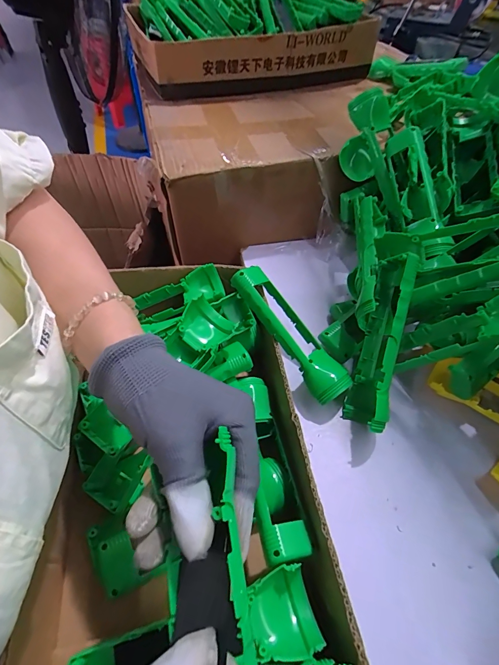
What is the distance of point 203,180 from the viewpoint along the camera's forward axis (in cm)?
41.5

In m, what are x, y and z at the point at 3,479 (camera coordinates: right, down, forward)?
(-0.118, 0.070, 0.161)

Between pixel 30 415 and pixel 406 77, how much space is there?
28.32 inches

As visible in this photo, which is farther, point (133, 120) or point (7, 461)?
point (133, 120)

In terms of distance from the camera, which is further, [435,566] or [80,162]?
[80,162]

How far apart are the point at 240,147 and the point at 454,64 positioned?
14.81 inches

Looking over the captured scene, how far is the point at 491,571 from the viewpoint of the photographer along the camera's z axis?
256mm

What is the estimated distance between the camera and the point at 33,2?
2.285 ft

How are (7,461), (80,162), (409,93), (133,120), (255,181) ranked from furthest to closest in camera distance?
(133,120)
(80,162)
(409,93)
(255,181)
(7,461)

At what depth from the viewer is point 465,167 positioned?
1.373ft

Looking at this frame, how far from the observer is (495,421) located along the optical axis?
31.7cm

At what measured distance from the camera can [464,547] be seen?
26.6 cm

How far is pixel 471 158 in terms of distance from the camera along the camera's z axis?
0.42 metres

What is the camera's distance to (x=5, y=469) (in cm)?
16.5

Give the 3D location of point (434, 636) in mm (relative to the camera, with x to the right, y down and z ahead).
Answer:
(130, 214, 236)

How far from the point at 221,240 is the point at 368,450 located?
1.209ft

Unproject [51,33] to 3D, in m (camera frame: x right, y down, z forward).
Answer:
(-0.435, -0.658, 0.737)

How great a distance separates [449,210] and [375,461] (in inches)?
11.01

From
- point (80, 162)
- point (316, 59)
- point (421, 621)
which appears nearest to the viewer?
point (421, 621)

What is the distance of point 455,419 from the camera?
1.089ft

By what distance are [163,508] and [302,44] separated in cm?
67.9

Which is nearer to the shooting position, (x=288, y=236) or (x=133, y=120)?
(x=288, y=236)

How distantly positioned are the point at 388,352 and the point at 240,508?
0.19 meters
